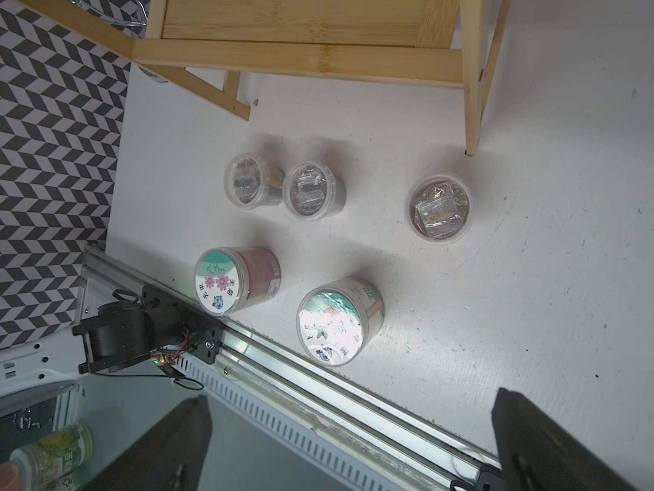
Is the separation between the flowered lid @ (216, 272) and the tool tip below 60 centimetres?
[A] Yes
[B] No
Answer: [A]
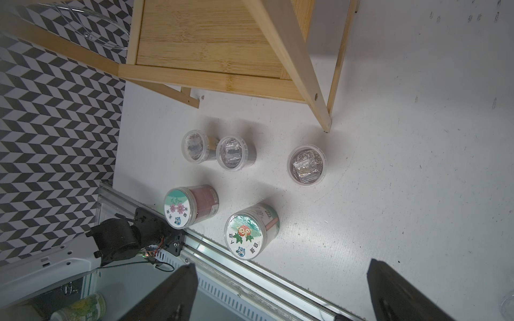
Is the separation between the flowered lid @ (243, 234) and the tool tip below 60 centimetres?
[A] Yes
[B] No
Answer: [A]
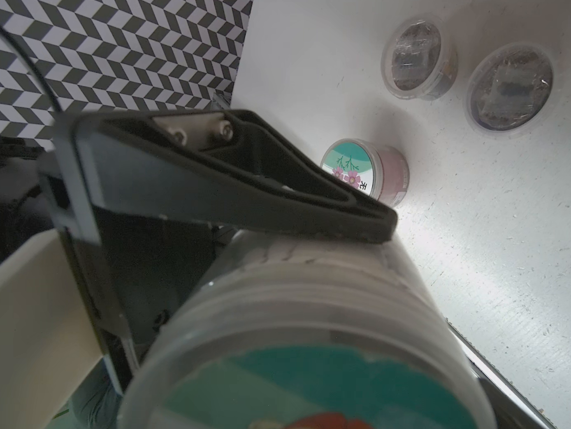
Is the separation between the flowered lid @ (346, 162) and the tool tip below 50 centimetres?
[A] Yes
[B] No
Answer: [A]
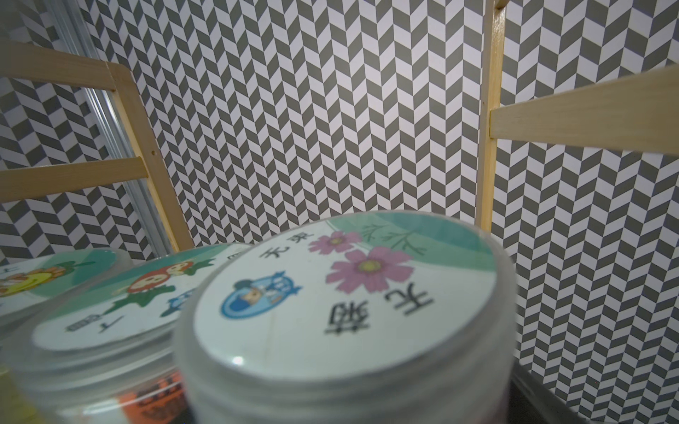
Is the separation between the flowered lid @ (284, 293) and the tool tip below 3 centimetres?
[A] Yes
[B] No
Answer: [B]
